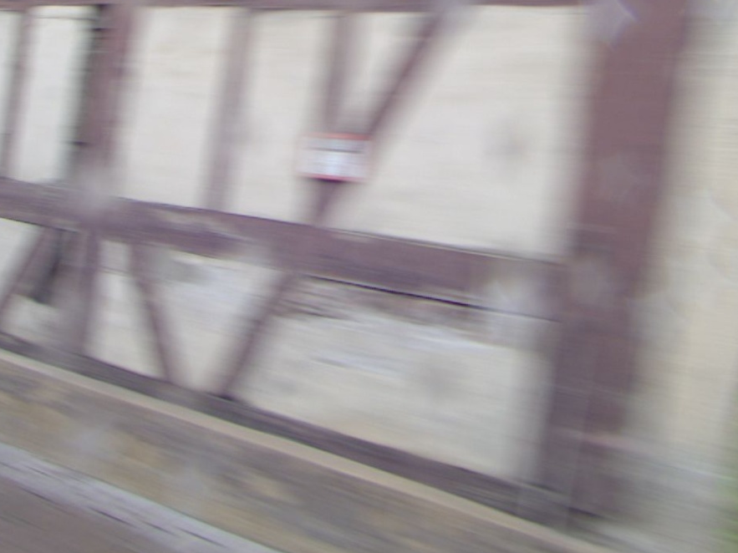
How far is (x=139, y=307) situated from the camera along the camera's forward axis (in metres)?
4.06

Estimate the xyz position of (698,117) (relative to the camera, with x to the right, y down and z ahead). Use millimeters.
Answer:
(1175, -555, 3068)

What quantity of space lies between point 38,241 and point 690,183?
10.6ft

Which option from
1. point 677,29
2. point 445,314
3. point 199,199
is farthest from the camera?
point 199,199

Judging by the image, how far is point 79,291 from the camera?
13.9 feet

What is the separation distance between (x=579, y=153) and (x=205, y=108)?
1.79 meters

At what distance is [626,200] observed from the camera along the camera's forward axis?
3125 millimetres

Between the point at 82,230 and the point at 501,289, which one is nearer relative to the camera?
the point at 501,289

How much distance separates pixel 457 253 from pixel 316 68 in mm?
1057

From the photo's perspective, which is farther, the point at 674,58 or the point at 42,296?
the point at 42,296

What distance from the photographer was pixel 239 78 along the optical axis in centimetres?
386

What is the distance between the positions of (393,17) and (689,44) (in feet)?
3.86

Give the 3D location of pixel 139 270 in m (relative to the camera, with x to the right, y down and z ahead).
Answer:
(-1.15, -0.03, 4.05)

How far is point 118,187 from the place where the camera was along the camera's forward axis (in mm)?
4156

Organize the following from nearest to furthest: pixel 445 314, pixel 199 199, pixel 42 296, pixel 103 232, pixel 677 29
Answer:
pixel 677 29 → pixel 445 314 → pixel 199 199 → pixel 103 232 → pixel 42 296

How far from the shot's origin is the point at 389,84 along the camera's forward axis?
354 cm

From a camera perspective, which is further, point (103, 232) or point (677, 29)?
point (103, 232)

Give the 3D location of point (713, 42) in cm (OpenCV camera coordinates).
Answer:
(122, -81, 303)

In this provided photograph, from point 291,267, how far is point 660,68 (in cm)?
169

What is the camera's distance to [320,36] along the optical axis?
145 inches

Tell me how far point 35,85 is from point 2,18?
0.48 m

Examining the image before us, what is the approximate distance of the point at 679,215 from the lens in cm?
307

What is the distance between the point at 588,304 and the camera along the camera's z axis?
125 inches
